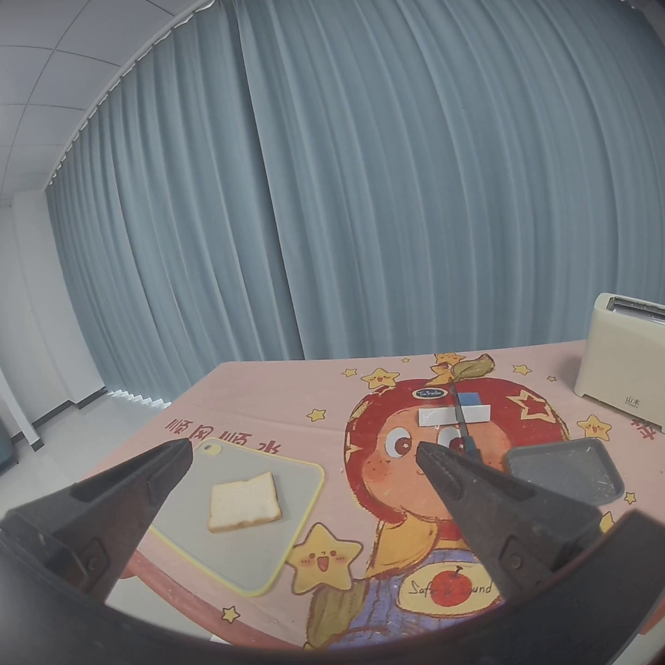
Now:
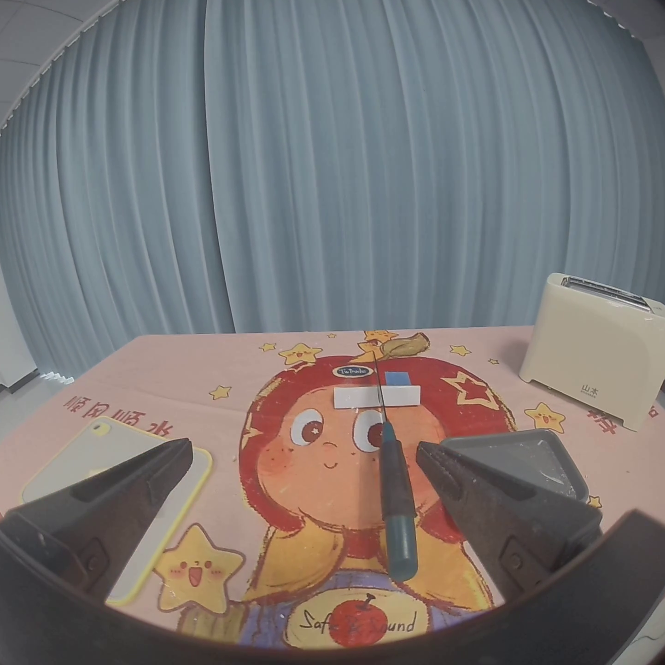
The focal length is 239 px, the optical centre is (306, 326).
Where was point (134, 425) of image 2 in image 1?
[244, 445]
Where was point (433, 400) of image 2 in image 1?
[501, 416]
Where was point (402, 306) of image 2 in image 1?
[463, 322]
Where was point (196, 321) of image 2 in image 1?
[266, 346]
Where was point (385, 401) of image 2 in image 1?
[461, 419]
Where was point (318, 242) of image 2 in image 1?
[380, 268]
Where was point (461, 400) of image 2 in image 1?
[524, 416]
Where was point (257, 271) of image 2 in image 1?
[322, 297]
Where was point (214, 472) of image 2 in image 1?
[327, 481]
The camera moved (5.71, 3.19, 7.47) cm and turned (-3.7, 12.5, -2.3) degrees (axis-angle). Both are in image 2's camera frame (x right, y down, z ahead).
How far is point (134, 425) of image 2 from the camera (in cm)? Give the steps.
Same point in image 1: (244, 445)
Lens distortion: too large to triangulate
Estimated depth ≈ 30.2 cm
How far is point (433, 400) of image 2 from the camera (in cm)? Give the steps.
Same point in image 1: (501, 416)
Lens distortion: too large to triangulate
Estimated depth ≈ 30.2 cm
